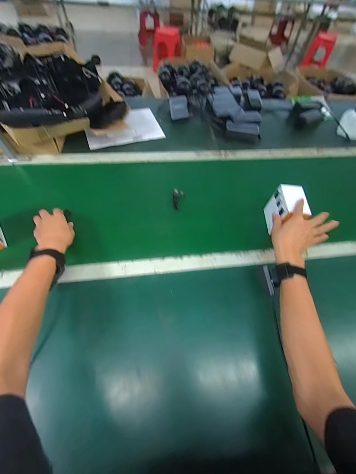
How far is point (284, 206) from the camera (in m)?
0.548
